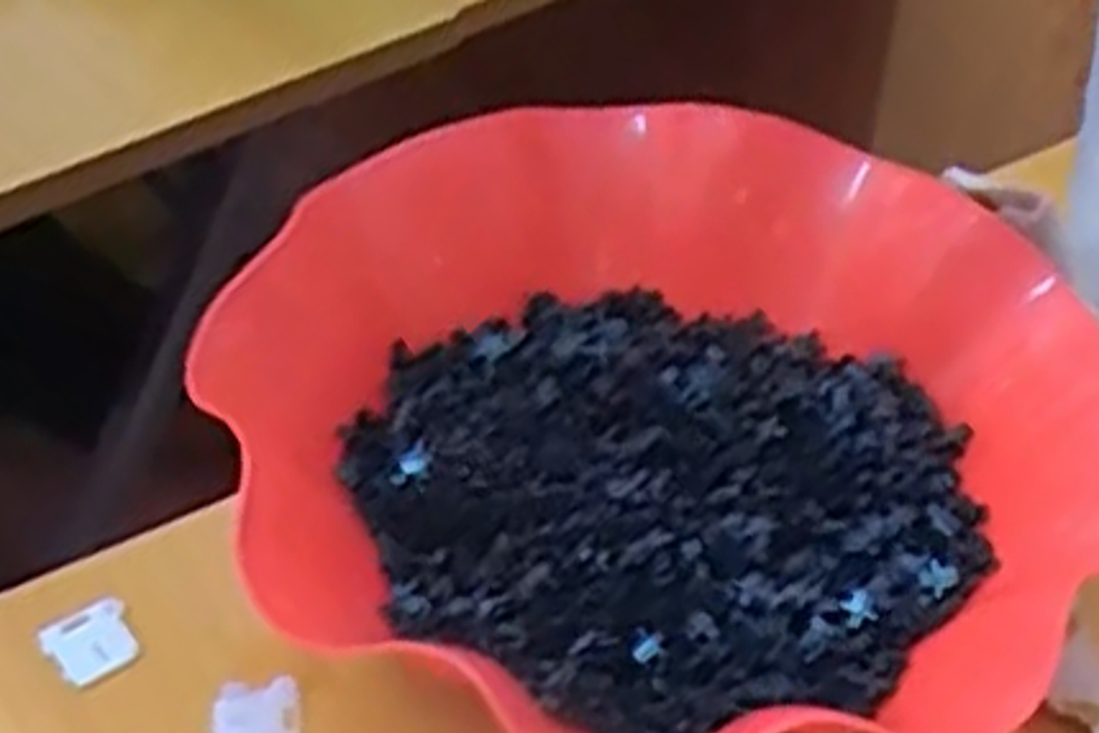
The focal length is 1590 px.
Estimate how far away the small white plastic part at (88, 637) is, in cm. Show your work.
Edge pixels: (41, 651), (126, 608)
Real size ≈ 2.4 cm
Size in pixels = √((126 - 41)² + (651 - 608)²) = 95 px
Depth = focal length · real size / size in pixels = 1590 · 2.4 / 95 = 40.2 cm
